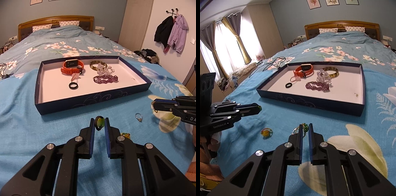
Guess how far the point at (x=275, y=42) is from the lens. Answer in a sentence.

Along the camera's viewing axis, the point at (x=275, y=42) is 240.7cm out.

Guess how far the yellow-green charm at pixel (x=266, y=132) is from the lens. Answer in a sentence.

Along the camera's viewing axis, the yellow-green charm at pixel (x=266, y=132) is 16.7cm out.

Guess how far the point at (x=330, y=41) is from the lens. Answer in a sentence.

Along the camera's viewing axis, the point at (x=330, y=41) is 101.7cm out.

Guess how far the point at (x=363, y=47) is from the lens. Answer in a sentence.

Along the camera's viewing axis, the point at (x=363, y=47) is 73.6cm out.

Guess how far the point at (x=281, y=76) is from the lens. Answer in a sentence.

Along the camera's viewing axis, the point at (x=281, y=76) is 36.7cm out.

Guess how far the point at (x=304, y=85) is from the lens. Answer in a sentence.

Along the camera's viewing axis, the point at (x=304, y=85) is 26.8cm out.

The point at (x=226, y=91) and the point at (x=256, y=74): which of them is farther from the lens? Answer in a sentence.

Of the point at (x=226, y=91) and the point at (x=256, y=74), the more remote from the camera is the point at (x=226, y=91).

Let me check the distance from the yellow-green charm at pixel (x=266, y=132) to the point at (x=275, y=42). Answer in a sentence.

The Euclidean distance from the yellow-green charm at pixel (x=266, y=132) to the point at (x=275, y=42) measures 293.3cm.

